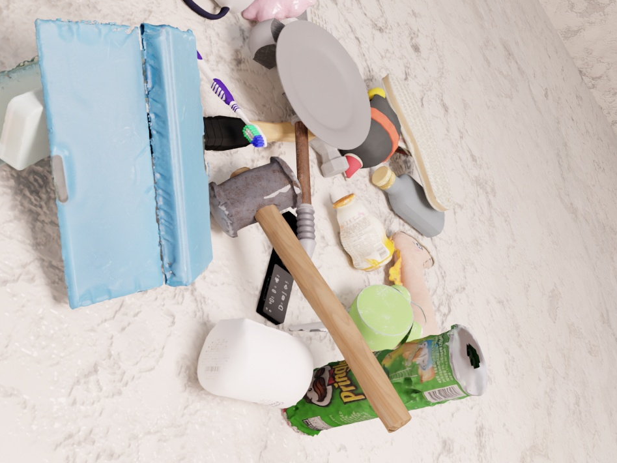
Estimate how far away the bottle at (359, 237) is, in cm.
84.0
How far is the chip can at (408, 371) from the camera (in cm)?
63.0
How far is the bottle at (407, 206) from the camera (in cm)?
100.5
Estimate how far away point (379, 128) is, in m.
0.86
